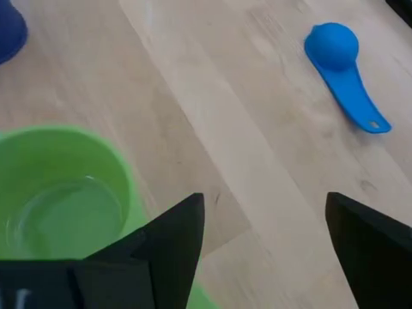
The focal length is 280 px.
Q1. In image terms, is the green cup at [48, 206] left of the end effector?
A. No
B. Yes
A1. B

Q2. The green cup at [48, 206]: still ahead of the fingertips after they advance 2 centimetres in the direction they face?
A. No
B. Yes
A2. B

